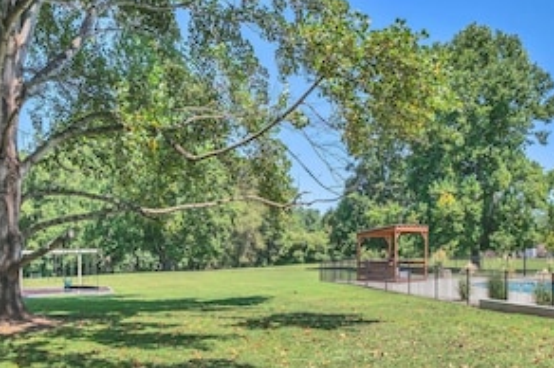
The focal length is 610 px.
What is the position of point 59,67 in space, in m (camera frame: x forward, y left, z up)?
(12.17, 4.31, 2.28)

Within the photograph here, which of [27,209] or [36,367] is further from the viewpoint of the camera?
[27,209]

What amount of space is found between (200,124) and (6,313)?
5997 millimetres

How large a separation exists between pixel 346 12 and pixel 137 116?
4.59 m

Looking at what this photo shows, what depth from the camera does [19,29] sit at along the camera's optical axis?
12.2 meters

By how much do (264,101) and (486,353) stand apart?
23.7 ft

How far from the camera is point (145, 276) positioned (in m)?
42.8

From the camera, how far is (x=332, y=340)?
407 inches

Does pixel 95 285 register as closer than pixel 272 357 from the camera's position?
No

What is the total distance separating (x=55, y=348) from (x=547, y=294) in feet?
39.2

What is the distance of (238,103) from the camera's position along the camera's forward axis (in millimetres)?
13767

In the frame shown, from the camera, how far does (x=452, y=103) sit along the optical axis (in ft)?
40.7

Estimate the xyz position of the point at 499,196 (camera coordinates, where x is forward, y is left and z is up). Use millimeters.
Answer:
(41094, -14855, -921)

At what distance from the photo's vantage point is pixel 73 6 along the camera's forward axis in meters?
10.6

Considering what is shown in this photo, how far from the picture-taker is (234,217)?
57.2 m

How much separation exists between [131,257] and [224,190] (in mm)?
39599

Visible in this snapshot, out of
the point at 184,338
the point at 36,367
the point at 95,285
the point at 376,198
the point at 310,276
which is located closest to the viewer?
the point at 36,367

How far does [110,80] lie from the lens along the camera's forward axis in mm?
13447

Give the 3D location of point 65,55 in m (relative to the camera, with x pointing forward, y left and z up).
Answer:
(12.30, 4.23, 2.52)

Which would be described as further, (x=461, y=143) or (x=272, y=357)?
(x=461, y=143)

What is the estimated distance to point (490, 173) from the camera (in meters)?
41.2

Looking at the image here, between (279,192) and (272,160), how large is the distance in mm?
849

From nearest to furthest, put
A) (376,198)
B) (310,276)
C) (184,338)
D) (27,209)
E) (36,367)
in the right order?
(36,367)
(184,338)
(310,276)
(27,209)
(376,198)
